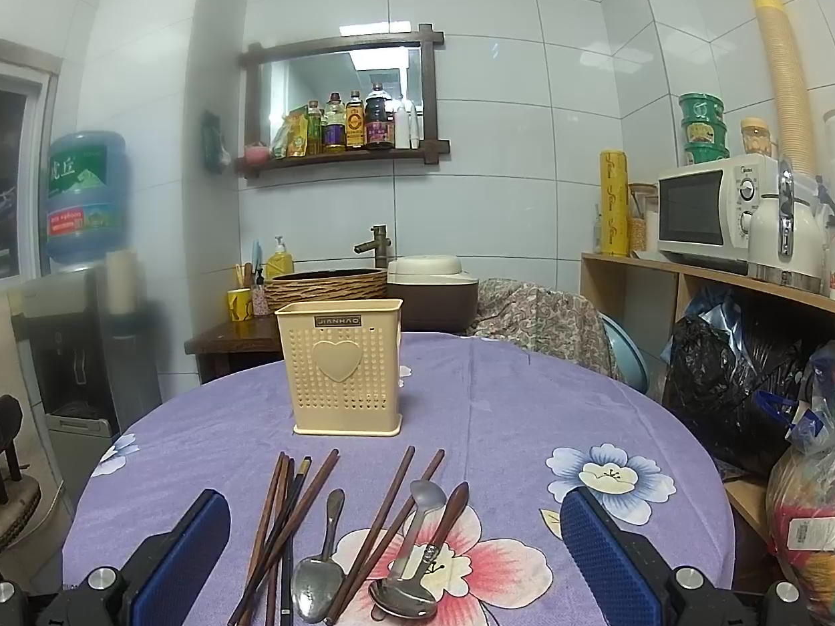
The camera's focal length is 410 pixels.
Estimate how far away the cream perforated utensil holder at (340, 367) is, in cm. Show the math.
Physical size ≈ 13.2 cm
Edges: (286, 367), (398, 367)
Size in pixels = 398 − 286 = 112 px
Depth = focal length × physical size ÷ size in pixels = 410 × 13.2 ÷ 112 = 48.3 cm
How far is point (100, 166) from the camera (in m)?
0.81
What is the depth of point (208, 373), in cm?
119.8
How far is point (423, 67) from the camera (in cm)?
117.3
